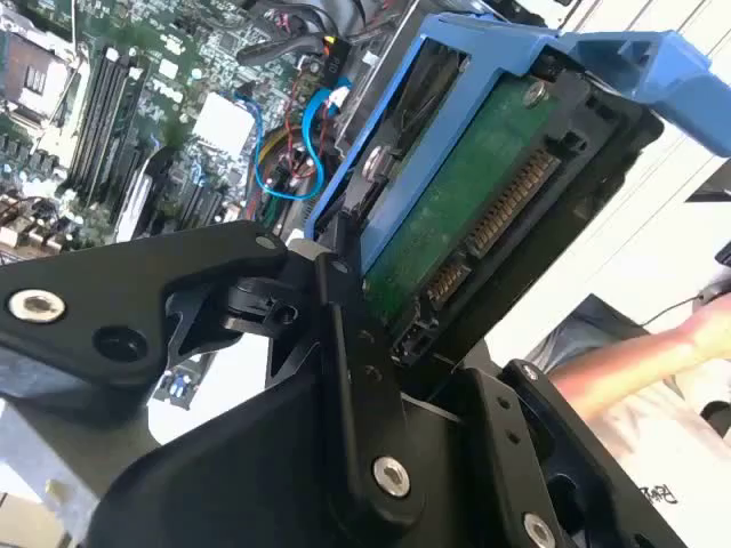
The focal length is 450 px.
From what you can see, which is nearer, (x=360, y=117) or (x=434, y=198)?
(x=434, y=198)

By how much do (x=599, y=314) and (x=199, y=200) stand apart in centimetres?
62.6

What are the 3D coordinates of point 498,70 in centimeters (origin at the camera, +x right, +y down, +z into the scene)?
(3.2, -4.8, 10.7)

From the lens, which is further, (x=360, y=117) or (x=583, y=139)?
(x=360, y=117)

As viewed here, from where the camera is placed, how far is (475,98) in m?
0.11

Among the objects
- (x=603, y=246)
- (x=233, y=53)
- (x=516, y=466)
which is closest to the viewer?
(x=516, y=466)

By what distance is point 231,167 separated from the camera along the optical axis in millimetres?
436

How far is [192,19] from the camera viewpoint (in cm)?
37.3

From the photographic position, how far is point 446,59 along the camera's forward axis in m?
0.15

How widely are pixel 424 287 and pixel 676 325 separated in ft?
2.41

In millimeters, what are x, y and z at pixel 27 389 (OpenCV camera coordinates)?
(-46, 16, 61)

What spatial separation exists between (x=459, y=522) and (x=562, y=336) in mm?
835

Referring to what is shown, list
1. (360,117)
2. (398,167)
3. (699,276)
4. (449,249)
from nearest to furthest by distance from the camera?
(449,249) < (398,167) < (360,117) < (699,276)

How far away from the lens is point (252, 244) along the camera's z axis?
4.14 inches

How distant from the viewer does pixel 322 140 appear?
1.156 feet

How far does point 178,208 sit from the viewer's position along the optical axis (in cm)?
45.6

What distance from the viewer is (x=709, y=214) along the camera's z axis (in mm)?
577

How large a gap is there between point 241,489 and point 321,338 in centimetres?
3.5

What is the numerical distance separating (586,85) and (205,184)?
16.33 inches

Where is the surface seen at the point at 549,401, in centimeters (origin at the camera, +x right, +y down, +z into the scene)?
(4.6, 3.2, 11.2)

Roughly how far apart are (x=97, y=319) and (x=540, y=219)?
81mm

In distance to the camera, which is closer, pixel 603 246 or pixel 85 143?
pixel 85 143

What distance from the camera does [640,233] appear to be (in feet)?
1.61
